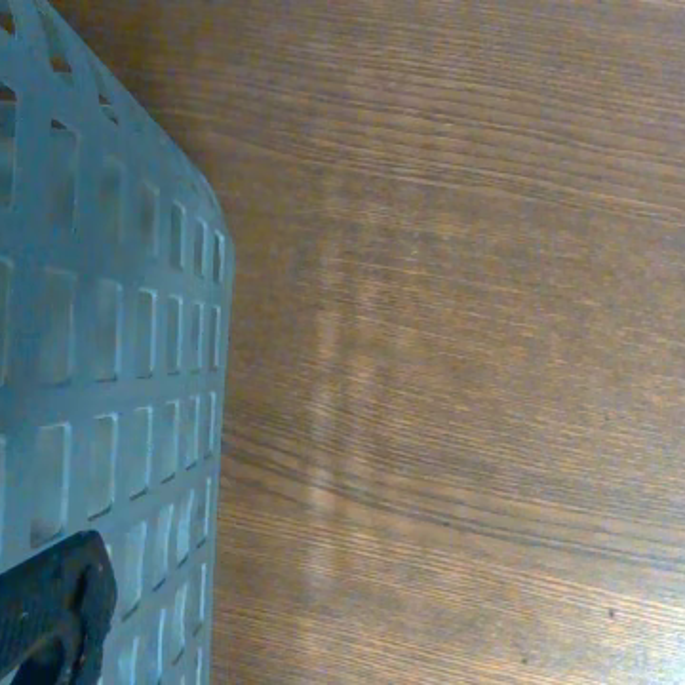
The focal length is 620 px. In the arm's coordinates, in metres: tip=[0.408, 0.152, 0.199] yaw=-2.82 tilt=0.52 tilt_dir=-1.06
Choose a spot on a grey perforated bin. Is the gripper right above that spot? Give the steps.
Grey perforated bin: pixel (23, 248)
Going straight down, the gripper lands at: (464, 435)
Gap right in the picture ≈ -0.088 m
Gap up in the picture ≈ 0.055 m
Picture right, in the arm's axes = (cos(yaw), sin(yaw)) = (cos(-2.82), sin(-2.82)) = (-0.949, -0.316)
Picture up, in the arm's axes = (-sin(yaw), cos(yaw)) = (0.316, -0.949)
Move = gap right × picture right + gap up × picture up = -0.088 × (-0.949, -0.316) + 0.055 × (0.316, -0.949) = (0.101, -0.024) m
New position = tip + move = (0.408, 0.152) + (0.101, -0.024) = (0.509, 0.128) m
Length of the move = √(0.101² + (-0.024)²) = 0.104 m
Lined up (within 0.02 m)? 0.104 ≥ 0.02, so no
